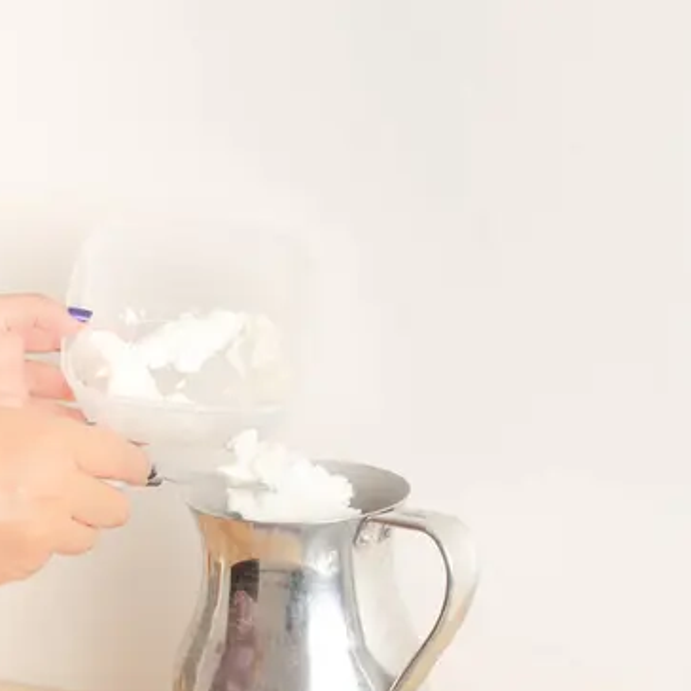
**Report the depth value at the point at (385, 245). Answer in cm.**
159cm

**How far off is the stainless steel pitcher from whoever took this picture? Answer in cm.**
146cm

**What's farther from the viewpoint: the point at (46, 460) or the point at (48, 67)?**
The point at (48, 67)

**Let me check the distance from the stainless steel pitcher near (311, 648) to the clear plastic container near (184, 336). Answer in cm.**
21cm

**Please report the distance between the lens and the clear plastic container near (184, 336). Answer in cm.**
154cm

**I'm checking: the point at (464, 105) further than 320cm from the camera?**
No

